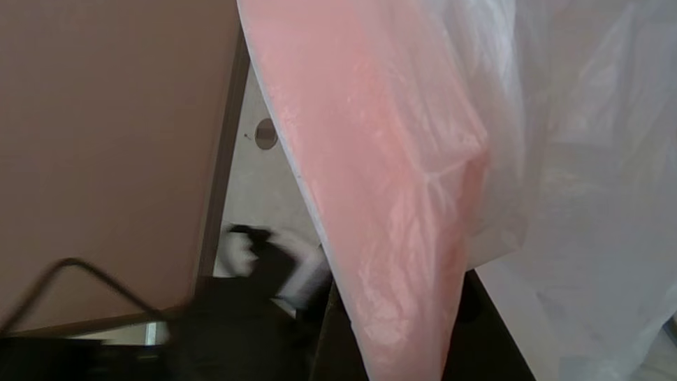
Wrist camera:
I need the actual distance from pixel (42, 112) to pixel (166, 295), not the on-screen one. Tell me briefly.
It comes to 382 mm.
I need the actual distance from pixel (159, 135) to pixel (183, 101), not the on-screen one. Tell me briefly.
It comes to 75 mm.
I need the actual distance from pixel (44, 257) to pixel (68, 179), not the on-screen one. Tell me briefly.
It comes to 121 mm.
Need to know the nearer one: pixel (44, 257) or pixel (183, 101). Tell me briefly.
It looks like pixel (44, 257) is nearer.
